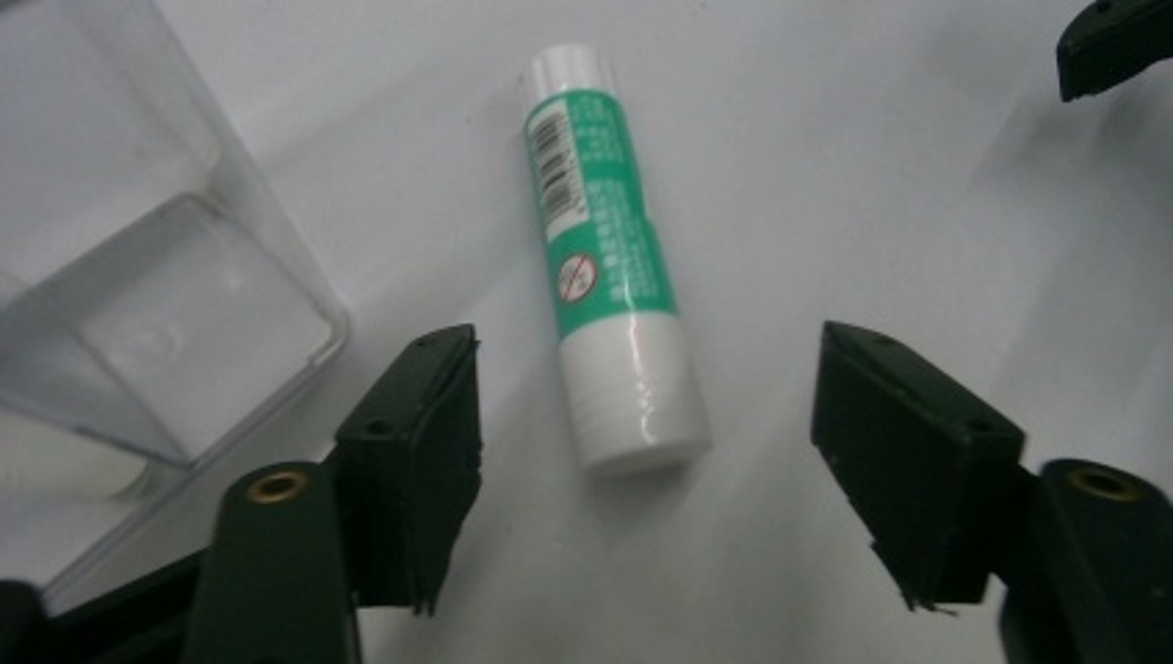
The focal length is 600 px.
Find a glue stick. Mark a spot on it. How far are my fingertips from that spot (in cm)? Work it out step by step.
Where the fingertips would meet: at (638, 372), depth ≈ 11.4 cm
Glue stick: at (629, 377), depth ≈ 11.4 cm
Forward = object depth − fingertip depth = 11.4 − 11.4 = 0.0 cm
Right of the fingertips ≈ -0.2 cm
Down from the fingertips ≈ 0.1 cm
Total distance = √(forward² + right² + down²) = √(0.0² + (-0.2)² + 0.1²) = 0.2 cm
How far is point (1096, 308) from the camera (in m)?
0.153
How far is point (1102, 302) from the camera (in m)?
0.153
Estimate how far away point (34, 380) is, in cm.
12.3
